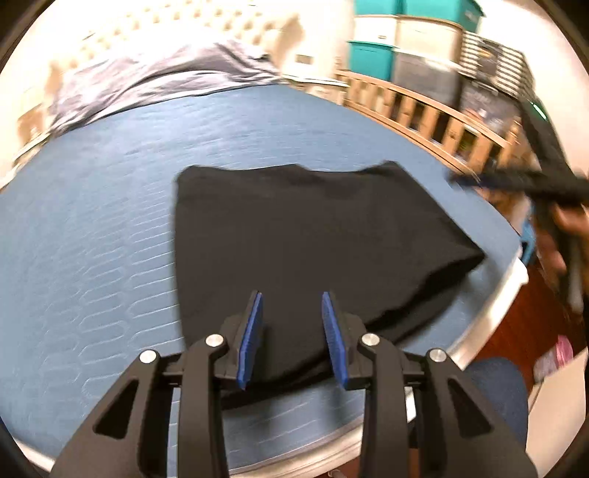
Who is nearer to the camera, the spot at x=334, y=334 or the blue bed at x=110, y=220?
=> The spot at x=334, y=334 is closer.
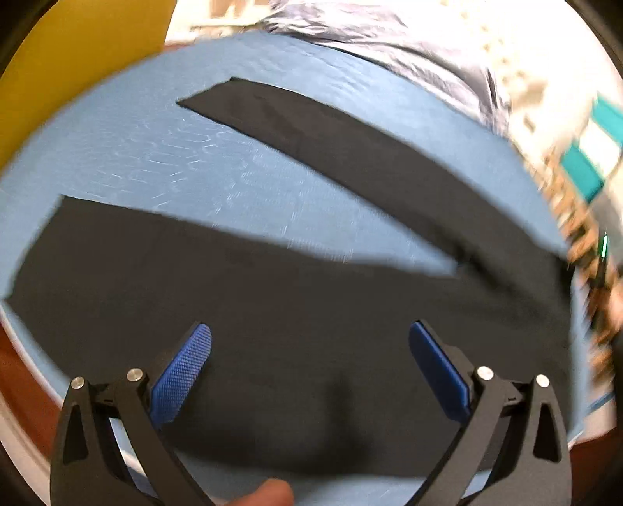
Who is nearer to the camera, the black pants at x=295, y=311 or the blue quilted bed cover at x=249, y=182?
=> The black pants is closer.
